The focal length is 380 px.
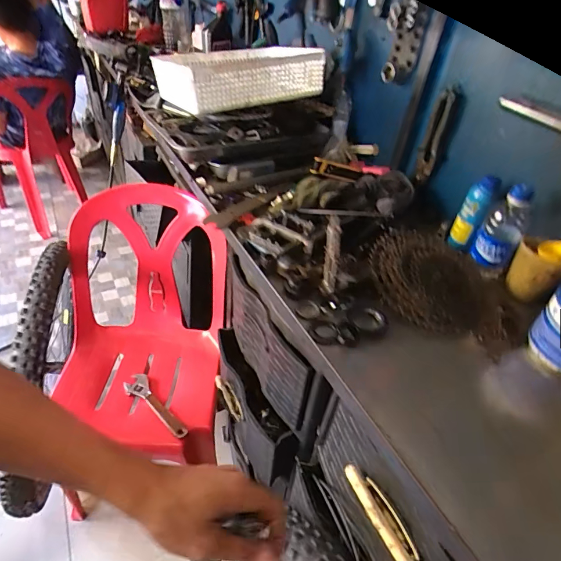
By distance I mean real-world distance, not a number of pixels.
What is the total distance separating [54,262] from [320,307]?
64.4cm

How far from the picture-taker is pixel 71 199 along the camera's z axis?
2.203m

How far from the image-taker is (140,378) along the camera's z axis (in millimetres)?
950

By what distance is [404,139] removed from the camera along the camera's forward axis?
32.10 inches

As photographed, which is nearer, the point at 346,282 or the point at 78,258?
the point at 346,282

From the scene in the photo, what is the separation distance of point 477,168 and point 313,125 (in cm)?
40.4

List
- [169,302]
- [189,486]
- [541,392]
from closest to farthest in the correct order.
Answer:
1. [189,486]
2. [541,392]
3. [169,302]

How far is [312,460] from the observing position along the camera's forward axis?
25.65 inches

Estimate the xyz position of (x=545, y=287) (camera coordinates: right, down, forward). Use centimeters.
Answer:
(39.9, 1.0, 57.1)

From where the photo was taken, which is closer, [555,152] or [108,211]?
[555,152]

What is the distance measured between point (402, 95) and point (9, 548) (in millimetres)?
1446

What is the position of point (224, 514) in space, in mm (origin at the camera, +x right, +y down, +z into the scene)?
(-47, 198, 320)

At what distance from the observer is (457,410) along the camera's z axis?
0.631 meters

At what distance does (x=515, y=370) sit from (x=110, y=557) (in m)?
1.063

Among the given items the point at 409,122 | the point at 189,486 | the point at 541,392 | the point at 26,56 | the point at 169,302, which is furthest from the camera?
the point at 26,56

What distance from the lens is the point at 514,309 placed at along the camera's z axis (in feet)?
1.947

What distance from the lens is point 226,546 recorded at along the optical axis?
0.314 m

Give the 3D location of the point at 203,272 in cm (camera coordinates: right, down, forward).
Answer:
(-24.9, -2.7, 122.4)

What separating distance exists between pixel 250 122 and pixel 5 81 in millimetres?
1350

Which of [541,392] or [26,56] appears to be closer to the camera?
[541,392]

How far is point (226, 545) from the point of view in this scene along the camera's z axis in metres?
0.314

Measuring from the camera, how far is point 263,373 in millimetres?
710

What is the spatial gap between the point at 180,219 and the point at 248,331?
1.302ft
